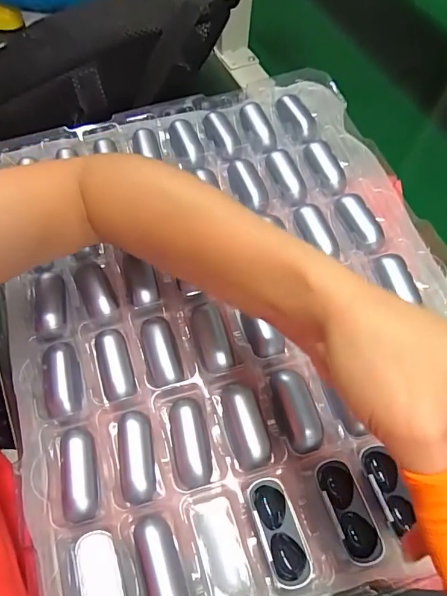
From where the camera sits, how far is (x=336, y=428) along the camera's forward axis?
0.967 ft

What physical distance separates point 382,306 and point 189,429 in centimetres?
16.5

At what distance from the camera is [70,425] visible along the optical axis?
287mm

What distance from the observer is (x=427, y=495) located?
0.468ft

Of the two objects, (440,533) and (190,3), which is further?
(190,3)

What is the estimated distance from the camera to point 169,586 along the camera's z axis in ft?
0.76

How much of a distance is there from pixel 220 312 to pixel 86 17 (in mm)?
410

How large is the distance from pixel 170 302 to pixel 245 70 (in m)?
0.38

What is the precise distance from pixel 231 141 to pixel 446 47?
0.59 m

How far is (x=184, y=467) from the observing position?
270 millimetres

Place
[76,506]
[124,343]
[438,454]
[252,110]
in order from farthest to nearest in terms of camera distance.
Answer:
[252,110] > [124,343] > [76,506] > [438,454]

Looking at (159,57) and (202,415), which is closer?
(202,415)

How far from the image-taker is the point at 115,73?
0.51m

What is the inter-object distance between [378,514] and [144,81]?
494mm

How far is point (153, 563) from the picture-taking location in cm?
23.7

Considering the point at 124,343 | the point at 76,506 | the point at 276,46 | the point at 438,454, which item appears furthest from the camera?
the point at 276,46

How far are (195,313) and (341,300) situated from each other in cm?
17.3

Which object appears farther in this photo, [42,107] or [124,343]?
[42,107]

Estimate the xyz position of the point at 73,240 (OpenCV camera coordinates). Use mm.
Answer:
(-104, -39, 296)

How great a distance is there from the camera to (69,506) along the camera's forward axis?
252 mm

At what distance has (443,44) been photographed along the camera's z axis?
801 mm

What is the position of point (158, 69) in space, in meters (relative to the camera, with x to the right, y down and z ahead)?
(-0.074, -0.249, 0.501)

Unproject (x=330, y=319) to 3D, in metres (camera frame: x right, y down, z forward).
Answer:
(0.042, 0.009, 0.173)
